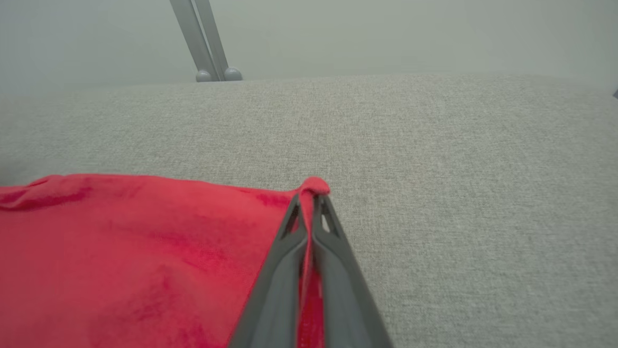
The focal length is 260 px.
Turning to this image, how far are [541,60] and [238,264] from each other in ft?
2.471

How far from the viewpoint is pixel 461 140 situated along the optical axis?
207 mm

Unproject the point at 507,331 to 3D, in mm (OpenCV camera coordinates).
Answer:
(92, 73, 118)

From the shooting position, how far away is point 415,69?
58.7 cm

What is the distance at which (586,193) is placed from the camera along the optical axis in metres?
0.170

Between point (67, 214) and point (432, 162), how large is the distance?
25.3cm

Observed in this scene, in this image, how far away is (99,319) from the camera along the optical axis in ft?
0.389

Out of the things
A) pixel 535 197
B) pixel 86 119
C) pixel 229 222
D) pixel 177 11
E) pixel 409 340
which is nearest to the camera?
pixel 409 340

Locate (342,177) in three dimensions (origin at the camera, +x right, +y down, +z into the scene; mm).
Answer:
(24, 3, 184)

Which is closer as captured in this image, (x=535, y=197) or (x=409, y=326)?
(x=409, y=326)

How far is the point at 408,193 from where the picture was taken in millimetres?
173

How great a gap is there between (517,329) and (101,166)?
11.34 inches

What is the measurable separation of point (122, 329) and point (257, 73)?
585mm

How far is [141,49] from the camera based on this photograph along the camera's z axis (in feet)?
1.888

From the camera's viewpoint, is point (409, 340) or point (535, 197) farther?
point (535, 197)

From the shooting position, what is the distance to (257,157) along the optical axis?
0.200m

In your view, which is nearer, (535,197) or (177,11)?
(535,197)

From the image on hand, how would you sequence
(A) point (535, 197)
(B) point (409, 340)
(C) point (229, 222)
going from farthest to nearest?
(A) point (535, 197) → (C) point (229, 222) → (B) point (409, 340)

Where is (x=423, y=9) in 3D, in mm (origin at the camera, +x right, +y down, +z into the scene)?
(220, -315, 504)

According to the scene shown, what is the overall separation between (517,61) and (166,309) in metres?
0.755

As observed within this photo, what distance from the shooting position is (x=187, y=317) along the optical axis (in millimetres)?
116

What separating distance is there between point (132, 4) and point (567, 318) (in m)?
0.745

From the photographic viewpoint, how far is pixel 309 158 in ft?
0.651
